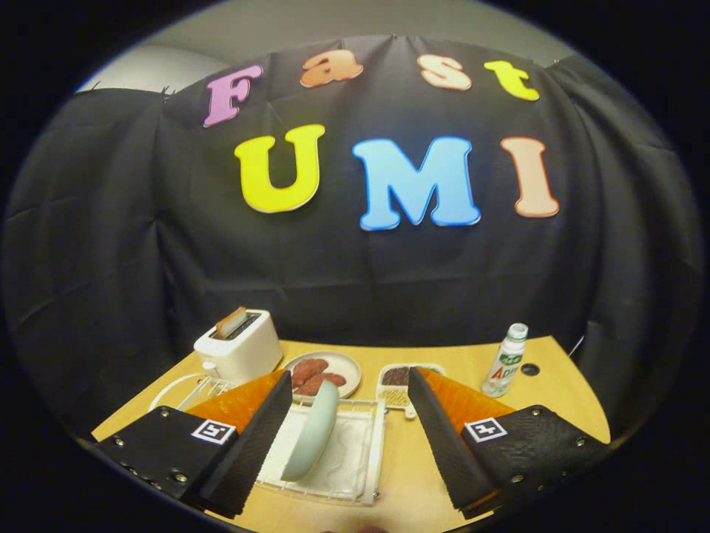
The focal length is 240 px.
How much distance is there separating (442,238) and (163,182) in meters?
1.049

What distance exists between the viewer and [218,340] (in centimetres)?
44.2

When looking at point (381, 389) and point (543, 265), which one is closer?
point (381, 389)

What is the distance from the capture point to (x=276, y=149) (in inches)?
25.62

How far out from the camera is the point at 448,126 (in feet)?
1.865

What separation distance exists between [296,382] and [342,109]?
0.870 m

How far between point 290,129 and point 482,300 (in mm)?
855

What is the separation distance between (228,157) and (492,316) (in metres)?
1.060

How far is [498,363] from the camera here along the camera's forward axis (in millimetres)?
368

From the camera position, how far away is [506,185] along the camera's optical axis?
57.9 cm

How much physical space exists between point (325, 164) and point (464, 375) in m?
0.751

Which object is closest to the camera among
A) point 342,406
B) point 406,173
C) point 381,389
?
point 342,406

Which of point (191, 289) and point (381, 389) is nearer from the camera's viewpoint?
point (381, 389)

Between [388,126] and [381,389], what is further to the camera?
[388,126]

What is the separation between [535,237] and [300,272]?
74.4 centimetres

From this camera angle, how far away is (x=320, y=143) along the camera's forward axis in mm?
636

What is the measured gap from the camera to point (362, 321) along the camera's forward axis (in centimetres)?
74.1

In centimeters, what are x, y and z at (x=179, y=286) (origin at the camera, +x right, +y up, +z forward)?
(-68.9, -8.3, 76.8)

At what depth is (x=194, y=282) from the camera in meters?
0.749

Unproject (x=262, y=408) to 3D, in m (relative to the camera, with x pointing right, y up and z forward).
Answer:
(-0.043, -0.076, 0.089)

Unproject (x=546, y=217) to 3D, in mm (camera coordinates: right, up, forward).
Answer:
(600, 185, 568)

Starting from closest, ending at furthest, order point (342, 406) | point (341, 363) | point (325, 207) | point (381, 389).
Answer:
point (342, 406)
point (381, 389)
point (341, 363)
point (325, 207)

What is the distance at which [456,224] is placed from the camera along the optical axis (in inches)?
25.08
